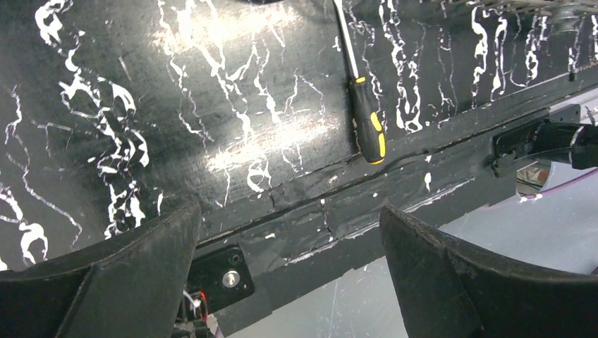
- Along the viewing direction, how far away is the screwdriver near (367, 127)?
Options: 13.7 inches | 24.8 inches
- 13.7 inches
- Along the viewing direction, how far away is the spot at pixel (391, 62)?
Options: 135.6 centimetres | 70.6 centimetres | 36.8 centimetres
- 36.8 centimetres
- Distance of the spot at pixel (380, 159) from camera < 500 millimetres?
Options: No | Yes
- Yes
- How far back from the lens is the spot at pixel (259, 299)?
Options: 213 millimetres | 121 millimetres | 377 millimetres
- 377 millimetres
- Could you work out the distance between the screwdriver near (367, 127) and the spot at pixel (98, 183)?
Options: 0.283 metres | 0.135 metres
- 0.283 metres
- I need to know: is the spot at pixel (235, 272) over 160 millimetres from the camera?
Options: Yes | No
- Yes
